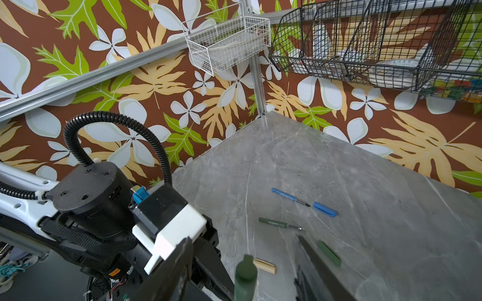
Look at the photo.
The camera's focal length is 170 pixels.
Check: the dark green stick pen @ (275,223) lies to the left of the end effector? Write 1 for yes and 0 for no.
0
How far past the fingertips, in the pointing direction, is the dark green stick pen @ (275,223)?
approx. 272mm
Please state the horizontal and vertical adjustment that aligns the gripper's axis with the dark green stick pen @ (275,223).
right: 95mm, down: 288mm
